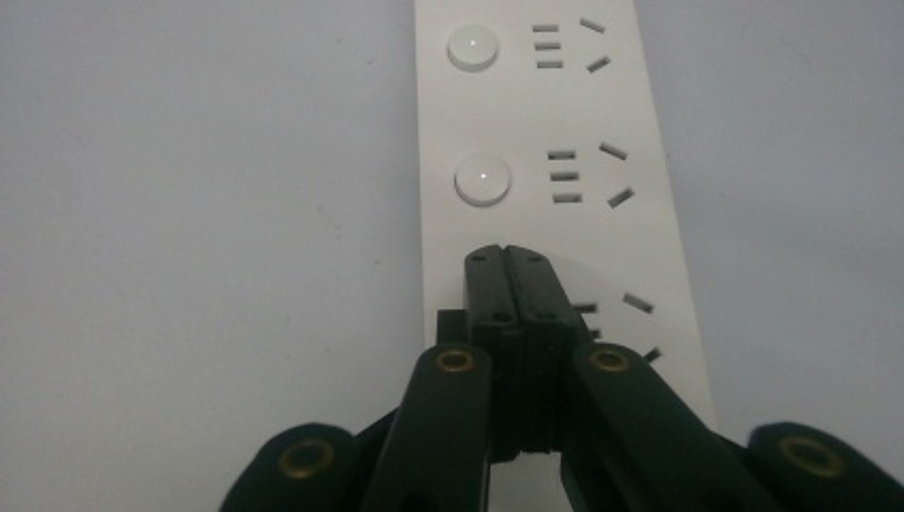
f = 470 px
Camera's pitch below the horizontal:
73°
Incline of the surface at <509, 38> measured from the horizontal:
1°
